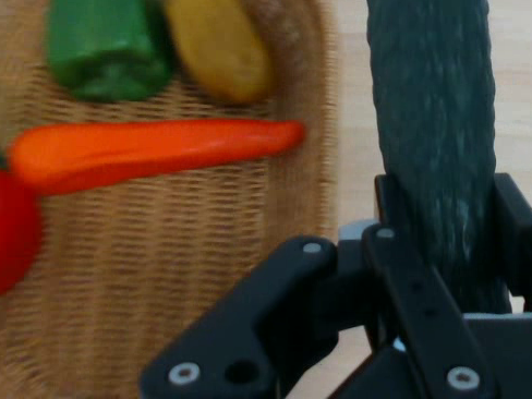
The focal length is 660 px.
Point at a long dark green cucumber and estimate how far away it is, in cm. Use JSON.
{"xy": [431, 60], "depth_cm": 17.3}
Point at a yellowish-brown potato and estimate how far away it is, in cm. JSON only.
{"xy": [216, 38], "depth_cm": 40.2}
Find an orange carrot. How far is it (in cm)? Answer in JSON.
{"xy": [154, 152], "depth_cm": 40.6}
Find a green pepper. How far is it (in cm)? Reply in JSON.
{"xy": [107, 34], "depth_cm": 38.8}
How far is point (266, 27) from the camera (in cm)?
44.3
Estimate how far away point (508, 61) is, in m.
0.469
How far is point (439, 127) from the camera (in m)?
0.173
